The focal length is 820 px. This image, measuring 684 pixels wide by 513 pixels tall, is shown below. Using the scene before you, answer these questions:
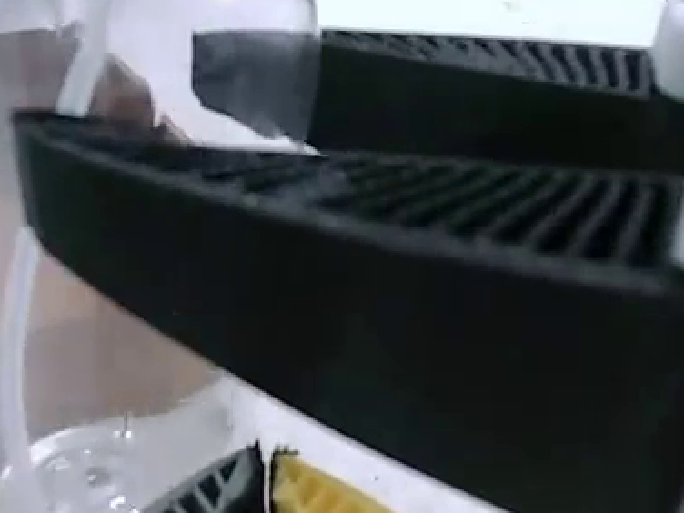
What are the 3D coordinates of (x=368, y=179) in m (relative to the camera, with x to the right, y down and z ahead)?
(0.002, -0.006, 0.070)

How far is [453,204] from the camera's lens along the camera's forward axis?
0.064 metres

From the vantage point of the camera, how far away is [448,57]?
106 millimetres

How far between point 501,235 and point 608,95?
39 mm

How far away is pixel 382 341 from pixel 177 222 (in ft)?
0.067

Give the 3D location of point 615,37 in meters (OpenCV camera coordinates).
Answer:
(0.182, -0.145, 0.565)

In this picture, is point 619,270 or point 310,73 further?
point 310,73

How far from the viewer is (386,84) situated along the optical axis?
108 millimetres

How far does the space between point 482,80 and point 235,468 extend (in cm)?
6.2

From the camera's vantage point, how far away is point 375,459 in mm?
254

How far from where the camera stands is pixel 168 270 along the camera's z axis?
0.071 meters

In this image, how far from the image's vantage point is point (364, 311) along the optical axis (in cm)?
6.2

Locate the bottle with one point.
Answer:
(100, 97)

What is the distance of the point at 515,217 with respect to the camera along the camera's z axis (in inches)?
2.41

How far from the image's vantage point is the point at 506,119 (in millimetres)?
99

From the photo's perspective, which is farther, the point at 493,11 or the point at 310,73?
the point at 493,11

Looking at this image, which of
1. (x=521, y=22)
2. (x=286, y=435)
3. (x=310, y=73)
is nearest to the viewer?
(x=310, y=73)

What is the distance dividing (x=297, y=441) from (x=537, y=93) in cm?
17.9
